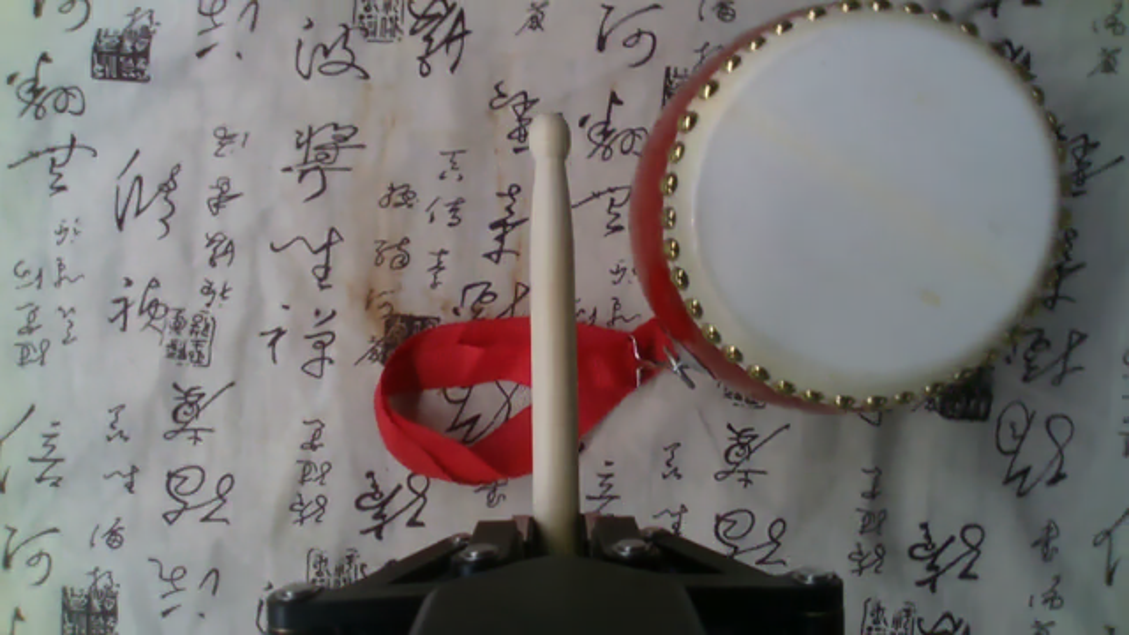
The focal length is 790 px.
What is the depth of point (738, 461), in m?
0.434
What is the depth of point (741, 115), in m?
0.315
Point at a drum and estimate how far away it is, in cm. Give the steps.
Pixel: (844, 194)
Edges: (630, 212), (1058, 199)
Apparent span = √((1058 - 630)² + (212 - 199)²) = 428 px
True span ≈ 17.1 cm
Depth = focal length × true span / apparent span = 790 × 17.1 / 428 = 31.6 cm
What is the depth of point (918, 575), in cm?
43.3
